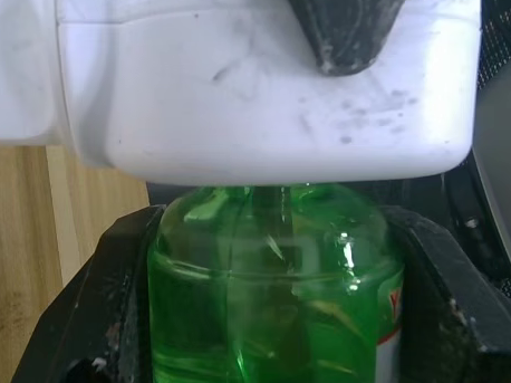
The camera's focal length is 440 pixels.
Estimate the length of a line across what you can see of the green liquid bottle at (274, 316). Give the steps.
Actual span ≈ 3.9 cm
Endpoints: (150, 316), (399, 316)
Span in pixels = 399 − 150 = 249 px
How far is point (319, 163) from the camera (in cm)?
5.6
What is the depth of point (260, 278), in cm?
6.2
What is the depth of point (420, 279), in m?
0.067
